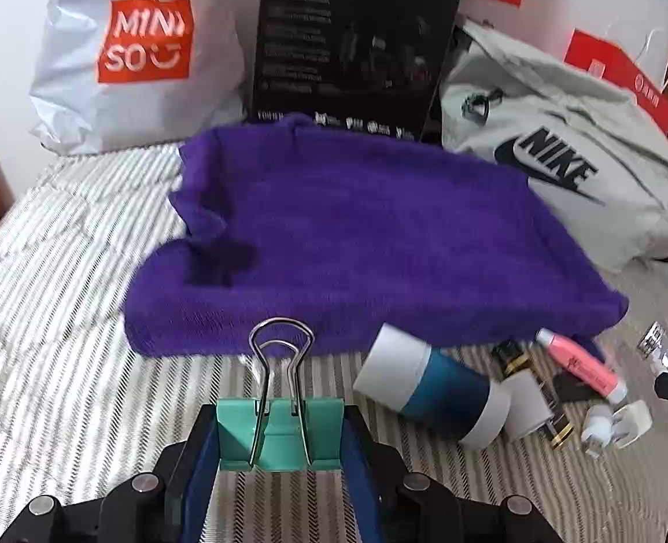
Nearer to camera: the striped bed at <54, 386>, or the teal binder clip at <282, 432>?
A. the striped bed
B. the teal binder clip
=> B
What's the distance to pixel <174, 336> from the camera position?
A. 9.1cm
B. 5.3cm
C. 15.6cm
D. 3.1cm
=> C
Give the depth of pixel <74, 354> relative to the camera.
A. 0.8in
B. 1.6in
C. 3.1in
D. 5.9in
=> D
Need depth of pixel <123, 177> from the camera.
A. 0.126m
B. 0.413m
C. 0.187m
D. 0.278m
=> D
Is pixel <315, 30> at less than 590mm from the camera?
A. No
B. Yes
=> B
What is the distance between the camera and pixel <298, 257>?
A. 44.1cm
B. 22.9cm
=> B
